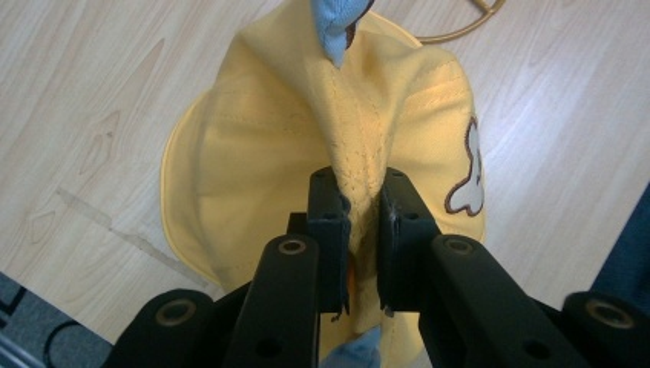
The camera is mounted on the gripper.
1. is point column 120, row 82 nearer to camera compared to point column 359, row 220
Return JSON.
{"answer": false}
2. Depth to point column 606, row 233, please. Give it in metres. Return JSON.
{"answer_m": 0.264}
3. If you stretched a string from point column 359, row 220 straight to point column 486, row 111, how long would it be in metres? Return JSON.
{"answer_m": 0.229}
